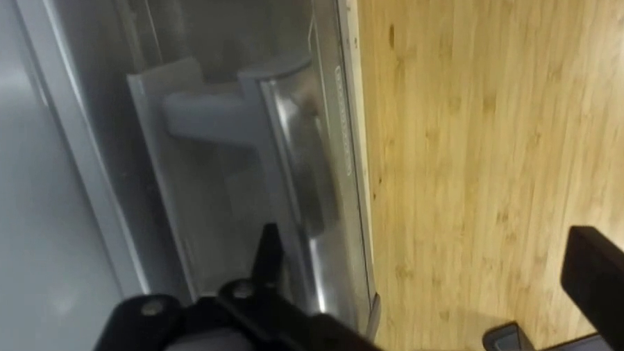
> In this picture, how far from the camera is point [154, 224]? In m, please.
Point [154, 224] sits about 0.178 metres away.
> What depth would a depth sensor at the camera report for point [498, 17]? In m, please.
About 0.342 metres.
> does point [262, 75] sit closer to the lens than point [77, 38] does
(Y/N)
Y
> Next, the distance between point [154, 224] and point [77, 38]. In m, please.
Best guess: 0.065 metres.
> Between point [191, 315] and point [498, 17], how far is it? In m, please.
I get 0.307 metres.
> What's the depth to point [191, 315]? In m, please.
Somewhere near 0.114 metres.
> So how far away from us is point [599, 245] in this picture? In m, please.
Approximately 0.138 metres.
